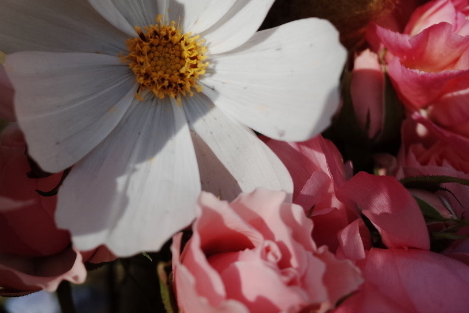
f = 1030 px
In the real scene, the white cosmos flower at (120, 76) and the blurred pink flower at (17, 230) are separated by 0.04 m, point to point.
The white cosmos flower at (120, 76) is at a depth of 0.22 m.
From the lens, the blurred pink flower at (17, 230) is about 0.21 m away.
